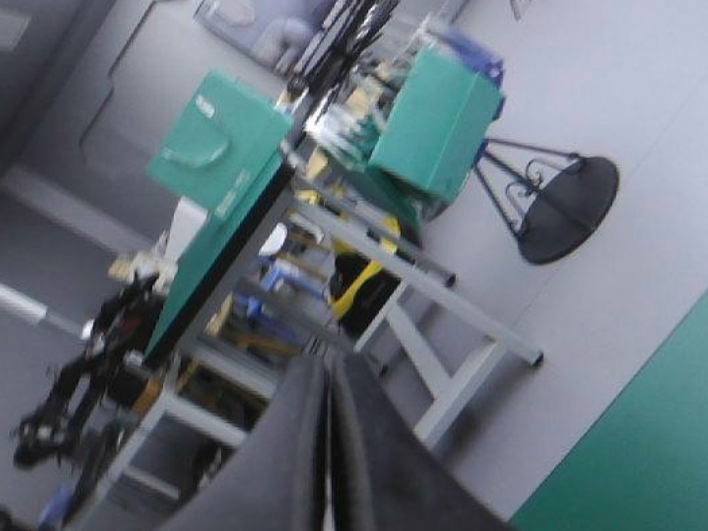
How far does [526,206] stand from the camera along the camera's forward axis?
3.05 meters

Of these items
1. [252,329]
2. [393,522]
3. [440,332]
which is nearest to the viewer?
[393,522]

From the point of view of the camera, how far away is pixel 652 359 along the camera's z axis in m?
0.68

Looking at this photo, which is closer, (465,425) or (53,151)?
(465,425)

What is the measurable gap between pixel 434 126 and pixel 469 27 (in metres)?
3.25

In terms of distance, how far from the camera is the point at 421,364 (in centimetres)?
272.0

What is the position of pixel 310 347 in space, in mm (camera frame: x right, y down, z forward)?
(-257, 484, 3977)

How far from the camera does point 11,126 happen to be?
4717 millimetres

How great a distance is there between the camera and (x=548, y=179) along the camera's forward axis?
2.98 m

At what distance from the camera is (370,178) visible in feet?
7.46

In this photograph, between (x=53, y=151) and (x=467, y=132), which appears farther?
(x=53, y=151)

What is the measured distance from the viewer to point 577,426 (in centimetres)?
199.7

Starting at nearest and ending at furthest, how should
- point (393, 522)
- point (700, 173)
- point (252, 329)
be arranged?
point (393, 522) < point (700, 173) < point (252, 329)

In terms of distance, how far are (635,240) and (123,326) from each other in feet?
5.60

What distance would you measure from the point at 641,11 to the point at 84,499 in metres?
3.00

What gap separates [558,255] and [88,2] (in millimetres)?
3842

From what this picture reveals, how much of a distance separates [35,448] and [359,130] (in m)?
1.52

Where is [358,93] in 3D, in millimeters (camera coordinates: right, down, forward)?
(15, -629, 2406)

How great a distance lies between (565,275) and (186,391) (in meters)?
2.16

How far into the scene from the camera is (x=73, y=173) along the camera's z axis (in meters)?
4.87

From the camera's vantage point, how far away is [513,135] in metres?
3.63

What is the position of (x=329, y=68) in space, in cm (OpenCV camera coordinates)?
(-8.9, -72.7, 241.1)

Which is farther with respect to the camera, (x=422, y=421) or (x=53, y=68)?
(x=53, y=68)
